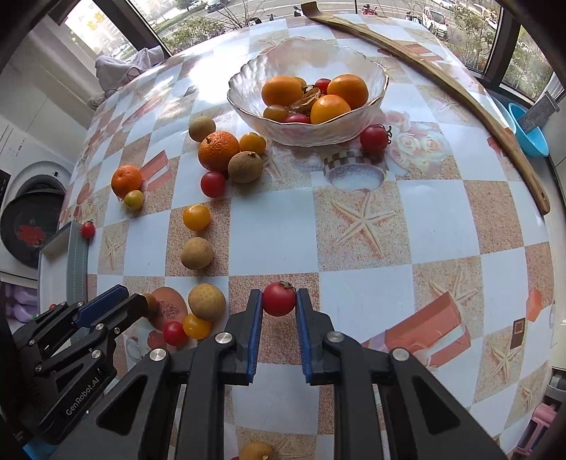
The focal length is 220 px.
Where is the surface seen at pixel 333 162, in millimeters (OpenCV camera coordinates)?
(43, -62, 158)

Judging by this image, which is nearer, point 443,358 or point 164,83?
point 443,358

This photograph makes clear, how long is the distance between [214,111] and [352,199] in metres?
0.182

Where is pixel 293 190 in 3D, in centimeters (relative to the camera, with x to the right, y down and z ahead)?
(1.2, -3.9, 16.1)

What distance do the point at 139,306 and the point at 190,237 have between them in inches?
2.86

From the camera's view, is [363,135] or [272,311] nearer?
[272,311]

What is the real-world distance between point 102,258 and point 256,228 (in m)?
0.208

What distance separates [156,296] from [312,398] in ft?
0.510

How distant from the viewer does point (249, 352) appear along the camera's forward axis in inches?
2.74

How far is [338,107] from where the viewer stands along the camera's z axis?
0.430 ft

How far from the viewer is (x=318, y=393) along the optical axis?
0.122 m

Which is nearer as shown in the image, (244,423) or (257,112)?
(244,423)

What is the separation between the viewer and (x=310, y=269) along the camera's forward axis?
14.4 cm

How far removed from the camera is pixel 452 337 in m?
0.106

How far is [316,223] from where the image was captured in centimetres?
15.1

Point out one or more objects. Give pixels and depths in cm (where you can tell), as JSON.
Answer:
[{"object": "red cherry tomato", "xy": [279, 298], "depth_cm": 11.1}, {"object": "blue basin", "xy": [529, 131]}, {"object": "glass bowl", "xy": [247, 102]}, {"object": "long wooden stick", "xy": [460, 95]}]

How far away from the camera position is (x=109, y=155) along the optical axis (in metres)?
0.260

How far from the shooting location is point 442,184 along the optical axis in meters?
0.131
